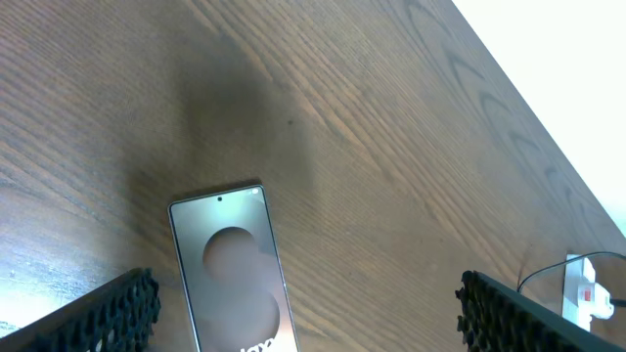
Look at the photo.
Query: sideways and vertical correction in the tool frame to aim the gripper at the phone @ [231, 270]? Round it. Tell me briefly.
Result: Move 3 in to the left and 4 in down.
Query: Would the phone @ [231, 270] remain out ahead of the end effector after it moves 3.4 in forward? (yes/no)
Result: Yes.
